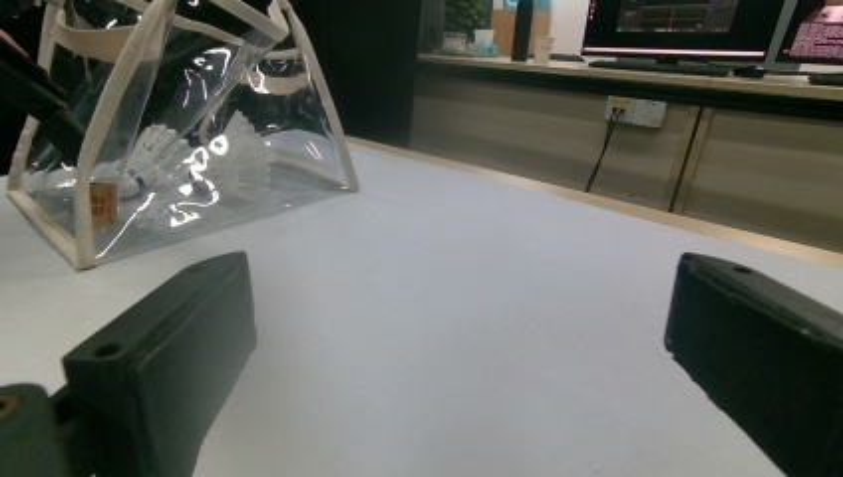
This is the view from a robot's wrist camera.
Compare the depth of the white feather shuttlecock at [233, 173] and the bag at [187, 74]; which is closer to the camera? the bag
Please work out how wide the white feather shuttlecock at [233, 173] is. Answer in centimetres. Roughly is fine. 6 cm
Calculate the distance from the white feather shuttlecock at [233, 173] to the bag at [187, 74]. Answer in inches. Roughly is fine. 3 in
